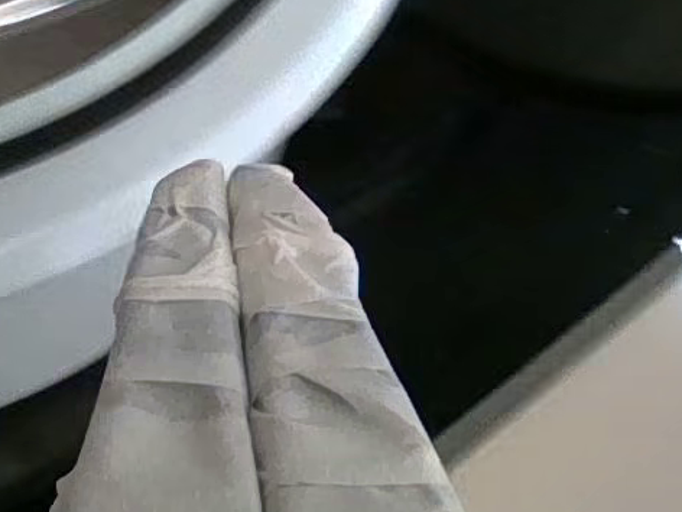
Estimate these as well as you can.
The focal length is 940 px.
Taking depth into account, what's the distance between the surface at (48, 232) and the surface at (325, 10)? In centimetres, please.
8.2 centimetres
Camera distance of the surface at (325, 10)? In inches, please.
8.4 inches
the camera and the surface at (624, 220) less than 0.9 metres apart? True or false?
true
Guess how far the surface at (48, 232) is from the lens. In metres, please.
0.171 metres
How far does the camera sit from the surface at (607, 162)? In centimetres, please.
40.6 centimetres
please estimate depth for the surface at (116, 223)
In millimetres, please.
178 millimetres
